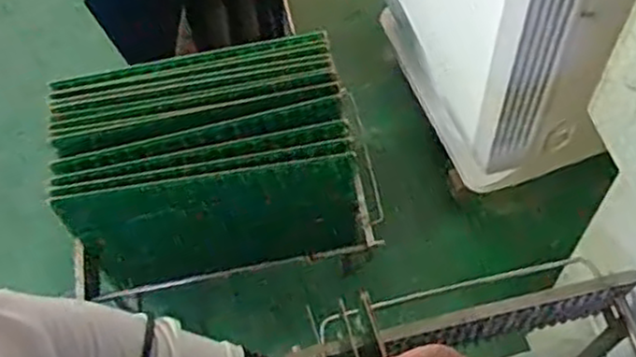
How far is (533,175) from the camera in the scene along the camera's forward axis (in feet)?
5.659

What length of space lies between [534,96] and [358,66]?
79.6 cm

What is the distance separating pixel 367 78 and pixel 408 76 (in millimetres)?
187

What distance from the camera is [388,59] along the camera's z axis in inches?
79.27

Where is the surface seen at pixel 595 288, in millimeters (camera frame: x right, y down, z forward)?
(329, 130, 852)

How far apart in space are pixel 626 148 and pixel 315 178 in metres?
0.780

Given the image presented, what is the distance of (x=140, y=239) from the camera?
1.499 metres

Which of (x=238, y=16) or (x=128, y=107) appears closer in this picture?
(x=128, y=107)

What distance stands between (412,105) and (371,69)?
0.672 ft

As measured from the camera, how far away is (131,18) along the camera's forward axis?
2.174 m

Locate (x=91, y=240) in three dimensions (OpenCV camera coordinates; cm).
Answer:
(-46.1, 12.6, 148.5)

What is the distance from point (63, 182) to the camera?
4.443ft

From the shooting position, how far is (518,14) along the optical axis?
3.756 ft

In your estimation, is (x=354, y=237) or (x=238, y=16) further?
(x=238, y=16)

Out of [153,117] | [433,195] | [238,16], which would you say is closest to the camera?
[153,117]

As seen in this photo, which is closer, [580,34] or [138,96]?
[580,34]

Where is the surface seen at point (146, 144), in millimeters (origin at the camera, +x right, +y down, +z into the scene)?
(-328, -65, 1397)

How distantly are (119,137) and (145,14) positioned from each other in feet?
2.908

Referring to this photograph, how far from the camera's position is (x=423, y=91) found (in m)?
1.878

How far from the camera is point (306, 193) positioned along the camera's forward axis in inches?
59.79

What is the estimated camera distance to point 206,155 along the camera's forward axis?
1.395 metres

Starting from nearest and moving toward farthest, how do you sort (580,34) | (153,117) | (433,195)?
1. (580,34)
2. (153,117)
3. (433,195)

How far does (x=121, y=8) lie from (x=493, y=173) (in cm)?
123.0
